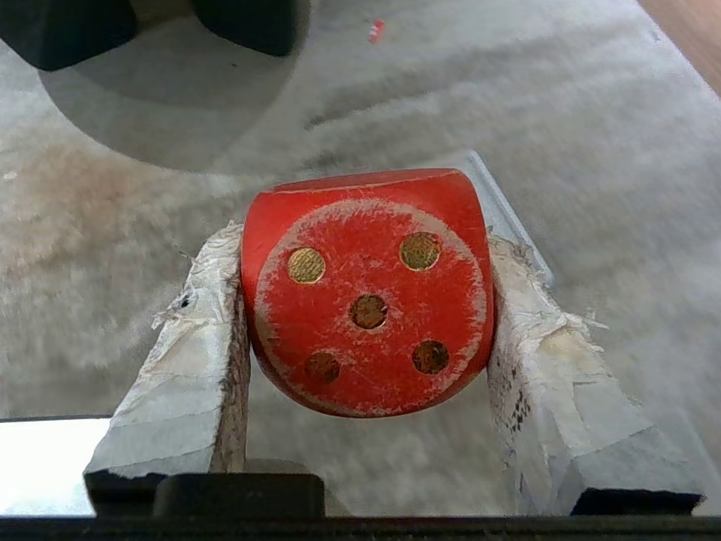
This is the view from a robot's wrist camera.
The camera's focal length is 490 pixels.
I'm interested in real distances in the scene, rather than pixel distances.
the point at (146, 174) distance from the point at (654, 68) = 95cm
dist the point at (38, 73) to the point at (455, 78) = 87cm
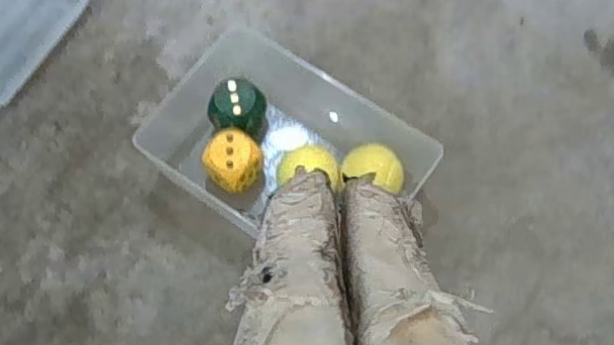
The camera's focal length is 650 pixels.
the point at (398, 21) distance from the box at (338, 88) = 15cm
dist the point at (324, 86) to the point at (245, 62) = 12cm
